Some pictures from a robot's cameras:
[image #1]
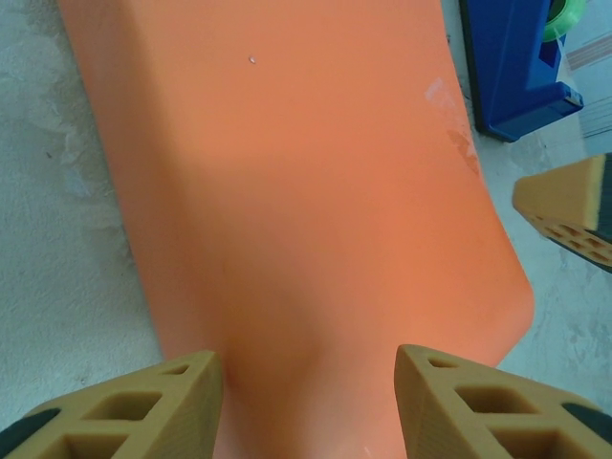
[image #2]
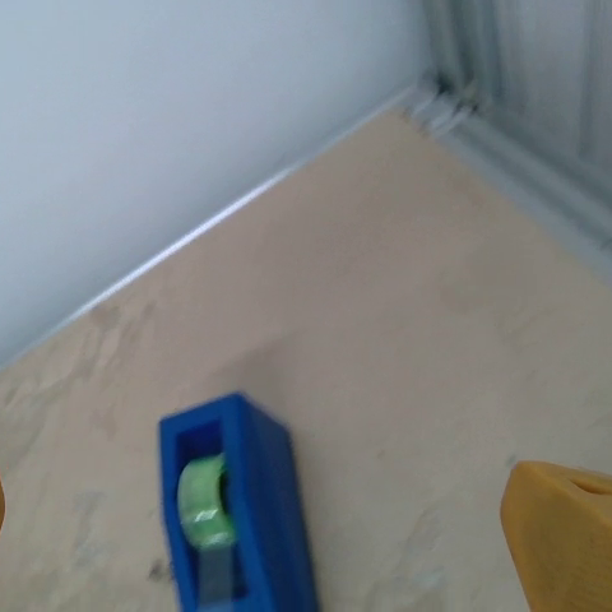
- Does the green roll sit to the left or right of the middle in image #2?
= left
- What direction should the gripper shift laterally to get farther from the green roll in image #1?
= left
